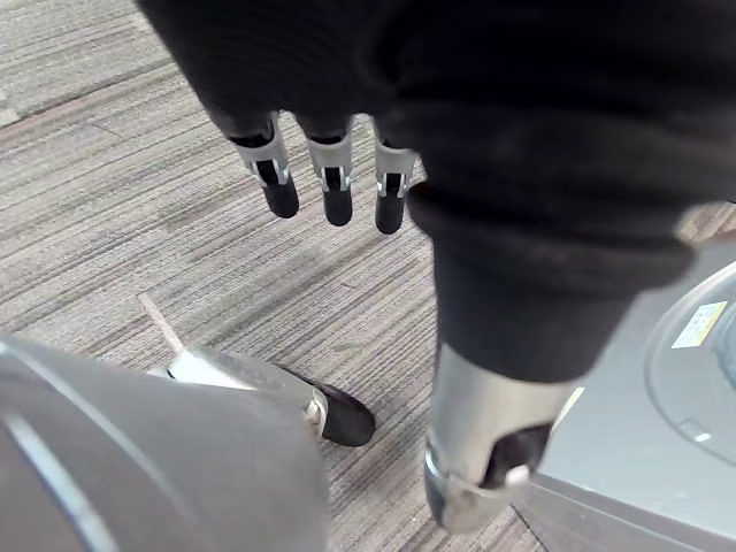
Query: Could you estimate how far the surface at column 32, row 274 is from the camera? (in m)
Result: Depth: 0.469 meters.
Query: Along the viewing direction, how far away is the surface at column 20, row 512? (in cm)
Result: 8.2 centimeters.
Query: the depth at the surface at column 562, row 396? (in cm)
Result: Estimated at 5.6 centimeters.
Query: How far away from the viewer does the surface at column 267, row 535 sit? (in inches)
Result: The depth is 5.6 inches.
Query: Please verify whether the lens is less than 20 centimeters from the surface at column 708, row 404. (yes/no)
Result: no
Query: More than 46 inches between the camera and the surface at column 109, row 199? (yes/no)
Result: no
